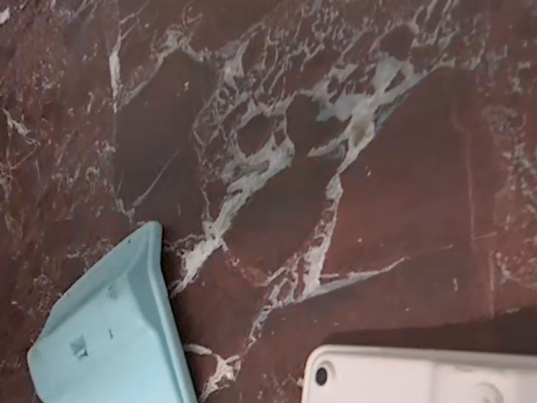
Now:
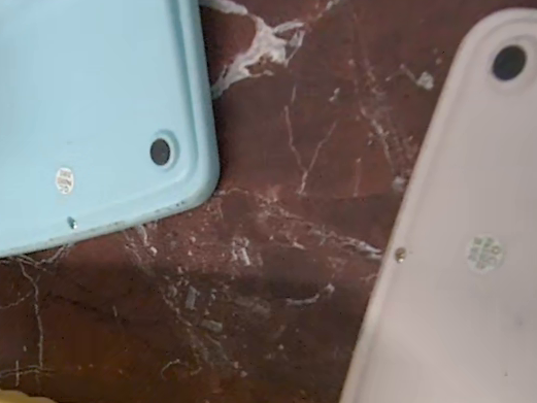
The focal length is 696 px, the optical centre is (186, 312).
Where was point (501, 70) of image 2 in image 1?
[319, 380]
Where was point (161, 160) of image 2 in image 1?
out of view
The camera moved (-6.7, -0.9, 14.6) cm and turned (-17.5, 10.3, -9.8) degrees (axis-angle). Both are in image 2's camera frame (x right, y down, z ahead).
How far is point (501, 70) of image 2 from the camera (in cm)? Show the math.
In image 1: (319, 380)
Lens distortion: small, but non-square pixels can throw off triangulation
Depth ≈ 16.1 cm
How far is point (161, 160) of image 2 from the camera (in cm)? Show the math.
In image 1: out of view, so can't triangulate
Depth ≈ 22.0 cm
